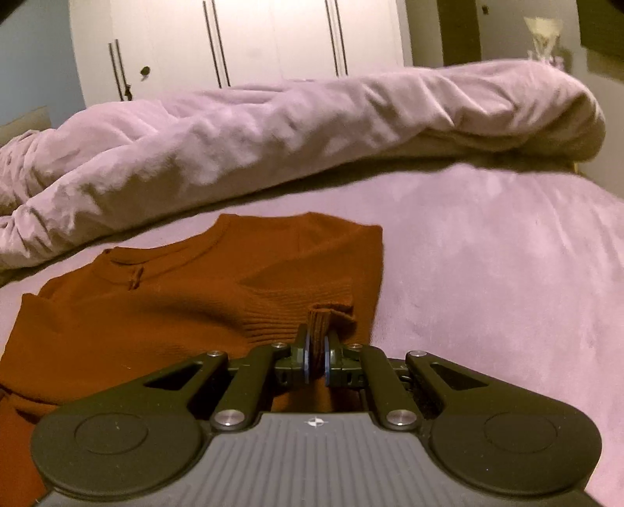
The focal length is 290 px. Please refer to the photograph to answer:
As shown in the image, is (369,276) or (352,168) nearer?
(369,276)

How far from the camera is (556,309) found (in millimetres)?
156

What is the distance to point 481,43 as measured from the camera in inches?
75.36

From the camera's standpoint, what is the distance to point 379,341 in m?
0.174

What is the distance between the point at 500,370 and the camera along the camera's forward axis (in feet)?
0.445

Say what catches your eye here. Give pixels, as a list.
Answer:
- ribbed sleeve cuff (324, 324)

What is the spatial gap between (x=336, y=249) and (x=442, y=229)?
0.356 feet

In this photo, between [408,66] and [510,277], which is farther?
[408,66]

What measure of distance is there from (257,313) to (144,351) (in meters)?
0.087

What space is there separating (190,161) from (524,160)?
516mm

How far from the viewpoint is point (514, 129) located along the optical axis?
0.317 m

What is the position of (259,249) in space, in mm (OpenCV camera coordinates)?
(-53, -13, 269)

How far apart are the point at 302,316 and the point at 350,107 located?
30.1 cm

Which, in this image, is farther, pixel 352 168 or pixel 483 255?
pixel 352 168

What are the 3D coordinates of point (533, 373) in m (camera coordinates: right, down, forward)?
(0.128, 0.064, 0.127)

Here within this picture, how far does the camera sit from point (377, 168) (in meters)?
0.394

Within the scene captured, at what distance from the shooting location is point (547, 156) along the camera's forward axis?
1.201 ft

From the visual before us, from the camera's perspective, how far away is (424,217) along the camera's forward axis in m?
0.273
